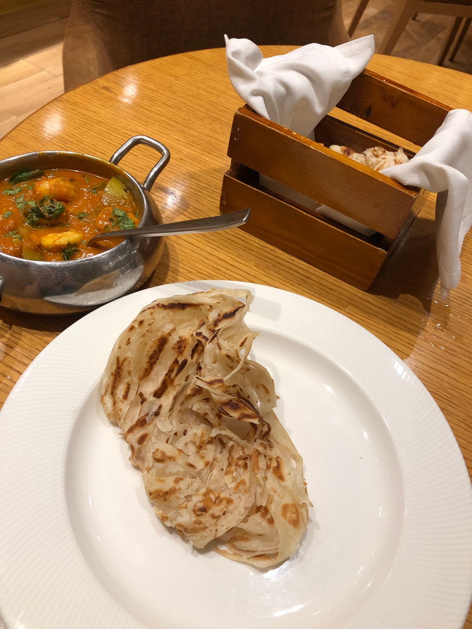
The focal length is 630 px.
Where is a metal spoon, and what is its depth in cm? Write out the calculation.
Location: (183, 226)
Endpoints: (89, 240), (248, 216)
Size in pixels = √((248 - 89)² + (240 - 216)²) = 161 px
Actual size ≈ 11.9 cm
Distance = focal length × actual size / size in pixels = 630 × 11.9 / 161 = 46.6 cm
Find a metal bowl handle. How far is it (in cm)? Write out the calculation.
Location: (149, 143)
Endpoints: (122, 145), (165, 167)
Size in pixels = √((165 - 122)² + (167 - 145)²) = 48 px
Actual size ≈ 3.8 cm
Distance = focal length × actual size / size in pixels = 630 × 3.8 / 48 = 49.9 cm
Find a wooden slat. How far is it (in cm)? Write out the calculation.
Location: (320, 174)
Endpoints: (231, 128), (405, 217)
Size in pixels = √((405 - 231)² + (217 - 128)²) = 195 px
Actual size ≈ 14.8 cm
Distance = focal length × actual size / size in pixels = 630 × 14.8 / 195 = 47.8 cm
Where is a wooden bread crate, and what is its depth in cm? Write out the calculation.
Location: (332, 180)
Endpoints: (245, 227), (448, 110)
Size in pixels = √((448 - 245)² + (227 - 110)²) = 234 px
Actual size ≈ 18.9 cm
Distance = focal length × actual size / size in pixels = 630 × 18.9 / 234 = 50.9 cm
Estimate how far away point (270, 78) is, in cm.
49.5
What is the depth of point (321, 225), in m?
0.51
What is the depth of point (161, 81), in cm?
67.7
